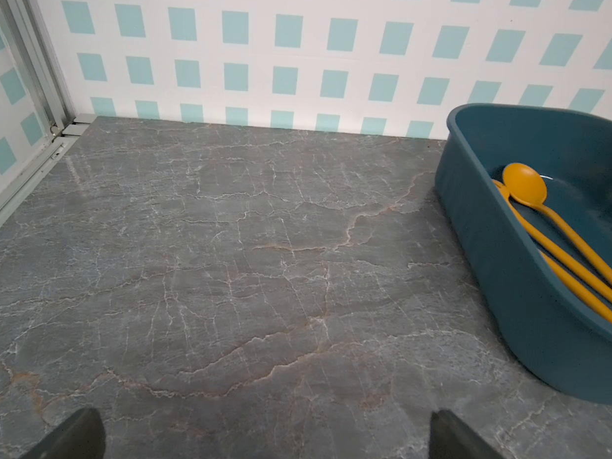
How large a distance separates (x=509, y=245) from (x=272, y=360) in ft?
0.523

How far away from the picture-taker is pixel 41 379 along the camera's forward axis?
172 mm

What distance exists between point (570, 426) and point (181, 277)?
251 millimetres

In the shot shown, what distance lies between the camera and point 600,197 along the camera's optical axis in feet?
1.132

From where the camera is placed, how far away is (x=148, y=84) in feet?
1.331

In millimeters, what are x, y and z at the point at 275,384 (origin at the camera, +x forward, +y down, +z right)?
(192, 86, -19)

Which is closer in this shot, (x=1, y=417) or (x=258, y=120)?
(x=1, y=417)

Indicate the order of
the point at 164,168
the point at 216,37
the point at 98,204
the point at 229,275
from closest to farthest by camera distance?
the point at 229,275 < the point at 98,204 < the point at 164,168 < the point at 216,37

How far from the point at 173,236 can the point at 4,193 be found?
0.244m

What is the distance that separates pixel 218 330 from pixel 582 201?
1.181 feet

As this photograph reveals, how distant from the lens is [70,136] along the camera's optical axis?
1.244ft

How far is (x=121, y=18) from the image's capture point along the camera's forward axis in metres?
0.359

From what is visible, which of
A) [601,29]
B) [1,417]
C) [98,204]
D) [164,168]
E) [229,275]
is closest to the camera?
[1,417]

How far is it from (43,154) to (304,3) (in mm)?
328

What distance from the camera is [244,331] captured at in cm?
21.3

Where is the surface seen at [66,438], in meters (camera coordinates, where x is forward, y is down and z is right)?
(0.072, 0.048, -0.058)

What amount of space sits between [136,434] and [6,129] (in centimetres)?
37.7

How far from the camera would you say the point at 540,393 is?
213 millimetres

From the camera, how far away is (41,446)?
2.64 inches

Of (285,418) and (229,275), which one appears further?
(229,275)

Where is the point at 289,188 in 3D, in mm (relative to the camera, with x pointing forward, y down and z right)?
(325, -37, -18)

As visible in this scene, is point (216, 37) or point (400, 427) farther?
point (216, 37)

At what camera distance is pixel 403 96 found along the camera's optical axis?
0.435m
